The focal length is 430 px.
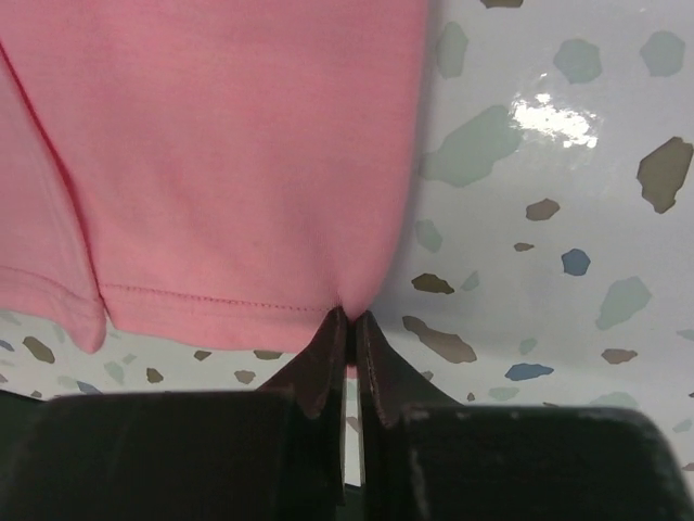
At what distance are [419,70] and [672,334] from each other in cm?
11.2

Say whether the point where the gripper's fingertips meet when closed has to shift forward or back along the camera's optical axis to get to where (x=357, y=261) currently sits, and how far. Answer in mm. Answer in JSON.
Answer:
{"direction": "back", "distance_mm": 18}

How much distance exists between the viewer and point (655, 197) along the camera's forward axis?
10.6cm

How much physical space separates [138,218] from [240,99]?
5.7 centimetres

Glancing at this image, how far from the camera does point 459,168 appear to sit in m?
0.112

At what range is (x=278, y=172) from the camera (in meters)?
0.119

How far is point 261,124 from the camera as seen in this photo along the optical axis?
11.2 centimetres

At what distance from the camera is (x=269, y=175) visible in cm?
12.0

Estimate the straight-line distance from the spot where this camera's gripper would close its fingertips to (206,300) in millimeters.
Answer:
53

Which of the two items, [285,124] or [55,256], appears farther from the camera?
[55,256]

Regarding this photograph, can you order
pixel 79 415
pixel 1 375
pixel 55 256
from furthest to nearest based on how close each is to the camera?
pixel 1 375, pixel 55 256, pixel 79 415

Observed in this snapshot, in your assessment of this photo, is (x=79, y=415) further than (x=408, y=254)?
No

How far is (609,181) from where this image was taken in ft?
0.348

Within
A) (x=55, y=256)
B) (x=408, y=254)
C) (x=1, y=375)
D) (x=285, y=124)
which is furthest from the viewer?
(x=1, y=375)

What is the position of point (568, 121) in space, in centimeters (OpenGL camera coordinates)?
(5.0, 3.4, -9.9)

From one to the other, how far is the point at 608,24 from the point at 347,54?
0.055 metres

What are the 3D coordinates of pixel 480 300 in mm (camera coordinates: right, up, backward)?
(40, -11, -136)

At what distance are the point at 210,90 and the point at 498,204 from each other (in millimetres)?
82

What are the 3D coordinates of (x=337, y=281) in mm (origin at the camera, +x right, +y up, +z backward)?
(-6, -5, -138)

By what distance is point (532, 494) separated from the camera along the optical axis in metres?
0.029

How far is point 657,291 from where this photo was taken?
123 millimetres

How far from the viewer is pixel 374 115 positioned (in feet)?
0.345

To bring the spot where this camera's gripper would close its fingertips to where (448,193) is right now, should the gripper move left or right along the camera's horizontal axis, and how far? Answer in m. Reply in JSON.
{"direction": "right", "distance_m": 0.027}

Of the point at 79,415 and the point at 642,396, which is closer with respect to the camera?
the point at 79,415

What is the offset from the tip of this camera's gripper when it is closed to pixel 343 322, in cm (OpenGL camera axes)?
(-0.2, 0.1, 2.2)

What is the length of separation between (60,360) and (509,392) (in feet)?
0.686

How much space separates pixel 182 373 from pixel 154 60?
13.6 cm
